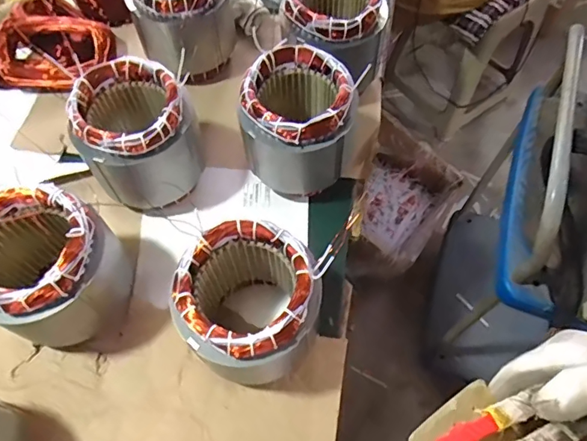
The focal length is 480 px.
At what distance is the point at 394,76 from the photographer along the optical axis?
1.854 meters

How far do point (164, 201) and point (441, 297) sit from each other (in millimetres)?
930

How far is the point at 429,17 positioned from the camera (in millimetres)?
1425

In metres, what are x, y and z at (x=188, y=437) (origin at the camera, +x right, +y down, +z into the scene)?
(-0.122, 0.252, 0.554)

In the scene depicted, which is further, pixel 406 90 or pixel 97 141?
pixel 406 90

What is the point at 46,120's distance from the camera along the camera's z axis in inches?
31.25

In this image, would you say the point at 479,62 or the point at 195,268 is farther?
the point at 479,62

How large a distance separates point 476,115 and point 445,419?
176.9 centimetres

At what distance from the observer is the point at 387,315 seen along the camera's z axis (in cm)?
136.2

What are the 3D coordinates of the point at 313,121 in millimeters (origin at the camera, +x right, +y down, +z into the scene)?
(24, -120, 581)

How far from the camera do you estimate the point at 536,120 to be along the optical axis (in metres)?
0.907

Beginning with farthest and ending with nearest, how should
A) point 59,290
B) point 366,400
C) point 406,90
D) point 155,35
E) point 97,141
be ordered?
1. point 406,90
2. point 366,400
3. point 155,35
4. point 97,141
5. point 59,290

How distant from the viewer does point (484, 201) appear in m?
1.742

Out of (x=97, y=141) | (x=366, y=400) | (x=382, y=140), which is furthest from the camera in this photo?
(x=382, y=140)

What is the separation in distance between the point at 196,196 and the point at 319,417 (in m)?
0.347

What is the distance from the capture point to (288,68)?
2.114ft

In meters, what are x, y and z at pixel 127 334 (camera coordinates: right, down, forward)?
(-0.215, 0.147, 0.617)

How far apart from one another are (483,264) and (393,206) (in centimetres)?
30.1

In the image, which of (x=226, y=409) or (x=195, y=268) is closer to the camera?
(x=195, y=268)

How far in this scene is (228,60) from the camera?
839mm

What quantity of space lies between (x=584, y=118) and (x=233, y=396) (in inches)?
33.16

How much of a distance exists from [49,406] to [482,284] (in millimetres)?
1120

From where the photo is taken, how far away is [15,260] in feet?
1.886
